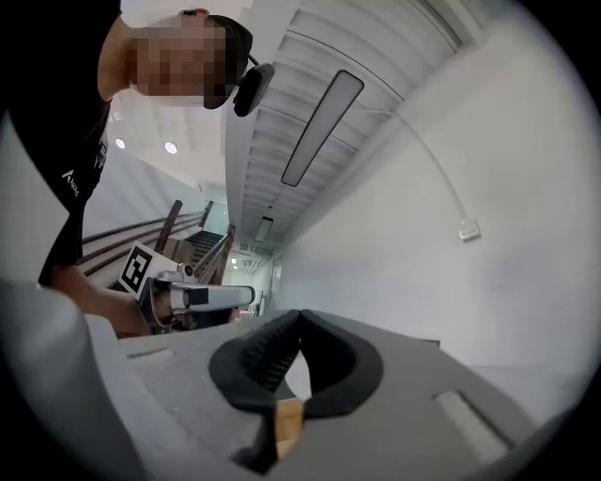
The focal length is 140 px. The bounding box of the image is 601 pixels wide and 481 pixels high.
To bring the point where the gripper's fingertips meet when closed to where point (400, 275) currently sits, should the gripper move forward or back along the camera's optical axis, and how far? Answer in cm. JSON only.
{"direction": "forward", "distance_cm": 63.0}

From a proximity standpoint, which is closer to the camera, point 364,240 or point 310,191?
point 364,240

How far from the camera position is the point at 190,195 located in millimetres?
3174

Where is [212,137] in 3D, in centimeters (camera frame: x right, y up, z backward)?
(-159.6, 182.4, -196.5)

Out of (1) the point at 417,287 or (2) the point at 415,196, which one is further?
(2) the point at 415,196

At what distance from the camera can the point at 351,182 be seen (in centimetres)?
145.0

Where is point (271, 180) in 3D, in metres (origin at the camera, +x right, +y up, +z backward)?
(-0.460, 0.898, -2.055)

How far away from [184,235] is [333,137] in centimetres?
419.4

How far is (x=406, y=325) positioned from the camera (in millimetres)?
603

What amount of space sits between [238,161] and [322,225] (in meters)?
1.328

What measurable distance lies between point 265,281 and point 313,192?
3071mm

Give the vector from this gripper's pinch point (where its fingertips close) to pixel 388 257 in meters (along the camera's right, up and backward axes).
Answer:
(0.581, -0.070, -0.748)

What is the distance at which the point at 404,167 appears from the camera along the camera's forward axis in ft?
2.754

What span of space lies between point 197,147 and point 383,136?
3.129 m

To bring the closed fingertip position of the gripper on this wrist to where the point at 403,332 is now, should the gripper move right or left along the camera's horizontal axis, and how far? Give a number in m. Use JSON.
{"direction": "right", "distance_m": 0.567}

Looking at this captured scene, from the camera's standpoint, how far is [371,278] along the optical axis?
0.942 meters

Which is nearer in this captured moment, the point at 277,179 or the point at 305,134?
the point at 305,134

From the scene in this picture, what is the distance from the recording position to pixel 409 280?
672 millimetres

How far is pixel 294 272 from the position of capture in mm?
2425

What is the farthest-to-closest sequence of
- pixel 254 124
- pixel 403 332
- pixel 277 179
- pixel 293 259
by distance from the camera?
pixel 293 259 > pixel 277 179 > pixel 254 124 > pixel 403 332

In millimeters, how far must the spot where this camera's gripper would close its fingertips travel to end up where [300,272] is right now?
2154

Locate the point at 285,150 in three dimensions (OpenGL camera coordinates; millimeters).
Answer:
(-196, 1087, -1567)

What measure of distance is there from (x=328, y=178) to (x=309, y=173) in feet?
0.904

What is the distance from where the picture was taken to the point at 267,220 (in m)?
2.442

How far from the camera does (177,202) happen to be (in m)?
2.598

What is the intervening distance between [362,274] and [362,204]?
0.627 m

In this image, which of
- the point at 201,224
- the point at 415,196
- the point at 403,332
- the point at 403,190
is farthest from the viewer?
the point at 201,224
